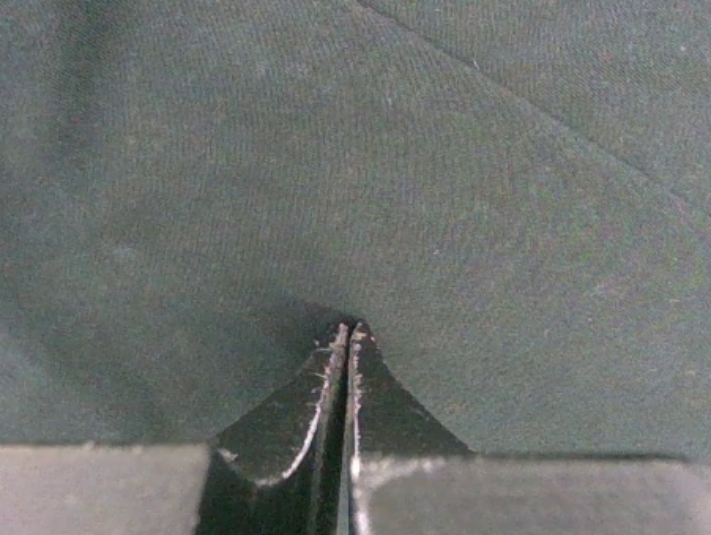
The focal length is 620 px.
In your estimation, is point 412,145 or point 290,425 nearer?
point 290,425

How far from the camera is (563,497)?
33 millimetres

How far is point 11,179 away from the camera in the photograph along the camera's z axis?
0.130 meters

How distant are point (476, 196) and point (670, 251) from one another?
55mm

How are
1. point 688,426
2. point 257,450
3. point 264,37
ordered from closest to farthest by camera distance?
point 257,450 → point 264,37 → point 688,426

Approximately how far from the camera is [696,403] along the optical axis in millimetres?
171

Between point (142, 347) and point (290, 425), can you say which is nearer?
point (290, 425)

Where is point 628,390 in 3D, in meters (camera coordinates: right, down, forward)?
(0.076, 0.034, 0.167)

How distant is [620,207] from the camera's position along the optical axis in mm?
149

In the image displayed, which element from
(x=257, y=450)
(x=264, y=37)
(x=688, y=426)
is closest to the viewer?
(x=257, y=450)

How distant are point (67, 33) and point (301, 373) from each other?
3.20 inches

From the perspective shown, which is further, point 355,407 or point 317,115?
point 317,115

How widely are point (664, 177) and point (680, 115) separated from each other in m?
0.015

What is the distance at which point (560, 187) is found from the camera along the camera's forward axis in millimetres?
145

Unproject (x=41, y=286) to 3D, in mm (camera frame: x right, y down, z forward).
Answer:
(-70, 4, 138)

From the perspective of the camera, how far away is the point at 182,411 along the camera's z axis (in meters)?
0.153

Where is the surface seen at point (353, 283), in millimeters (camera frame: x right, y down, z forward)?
(0, 4, 147)

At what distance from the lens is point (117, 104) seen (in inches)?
5.04

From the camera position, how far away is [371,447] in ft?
0.271

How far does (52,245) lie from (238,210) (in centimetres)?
4.1

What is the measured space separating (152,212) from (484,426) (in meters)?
0.101

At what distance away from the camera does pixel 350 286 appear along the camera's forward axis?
5.80 inches
